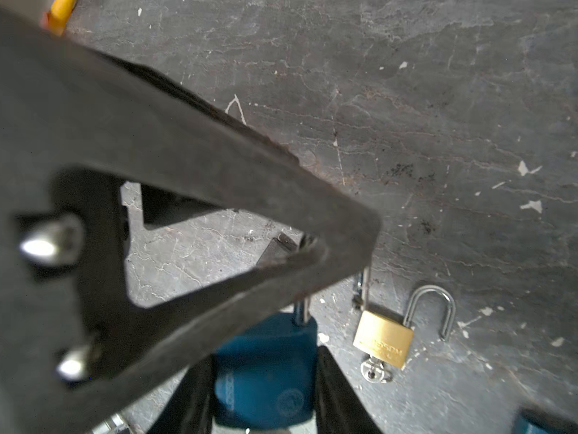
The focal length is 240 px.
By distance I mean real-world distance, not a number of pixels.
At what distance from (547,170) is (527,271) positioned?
0.06 m

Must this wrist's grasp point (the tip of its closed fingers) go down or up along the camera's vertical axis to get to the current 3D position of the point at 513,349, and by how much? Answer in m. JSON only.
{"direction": "down", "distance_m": 0.031}

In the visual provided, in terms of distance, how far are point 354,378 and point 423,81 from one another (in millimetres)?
227

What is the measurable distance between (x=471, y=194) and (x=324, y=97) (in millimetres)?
137

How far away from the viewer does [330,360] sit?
3.22 inches

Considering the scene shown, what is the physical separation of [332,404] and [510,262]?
0.596 ft

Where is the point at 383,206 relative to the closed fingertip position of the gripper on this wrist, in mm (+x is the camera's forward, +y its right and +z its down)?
(110, 85, -58)

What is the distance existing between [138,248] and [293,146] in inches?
7.91

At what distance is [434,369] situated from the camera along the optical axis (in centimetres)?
18.4

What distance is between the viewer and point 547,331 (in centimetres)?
17.2

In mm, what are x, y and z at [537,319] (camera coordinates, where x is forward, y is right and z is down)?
(174, 159, 62)

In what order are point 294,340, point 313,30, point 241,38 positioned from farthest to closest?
point 241,38 → point 313,30 → point 294,340

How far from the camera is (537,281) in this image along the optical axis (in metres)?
0.18

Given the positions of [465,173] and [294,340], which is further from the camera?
[465,173]

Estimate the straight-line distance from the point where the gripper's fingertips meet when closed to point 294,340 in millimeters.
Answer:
21

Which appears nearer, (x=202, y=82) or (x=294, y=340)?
(x=294, y=340)

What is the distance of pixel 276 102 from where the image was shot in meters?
0.24

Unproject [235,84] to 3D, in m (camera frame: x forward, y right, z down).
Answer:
(0.252, -0.057, -0.131)

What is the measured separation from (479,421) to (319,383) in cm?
17.3

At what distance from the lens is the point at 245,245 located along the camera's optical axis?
22.8 cm

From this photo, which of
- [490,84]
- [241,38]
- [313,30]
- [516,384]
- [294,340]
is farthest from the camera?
[241,38]

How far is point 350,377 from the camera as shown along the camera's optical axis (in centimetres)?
19.5

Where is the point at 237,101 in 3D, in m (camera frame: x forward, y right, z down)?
(0.249, -0.055, -0.113)

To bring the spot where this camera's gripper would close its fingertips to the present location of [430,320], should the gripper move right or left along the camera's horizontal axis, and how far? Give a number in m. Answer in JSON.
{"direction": "right", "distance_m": 0.113}

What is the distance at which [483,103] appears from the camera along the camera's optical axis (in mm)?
195

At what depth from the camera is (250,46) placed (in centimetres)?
25.2
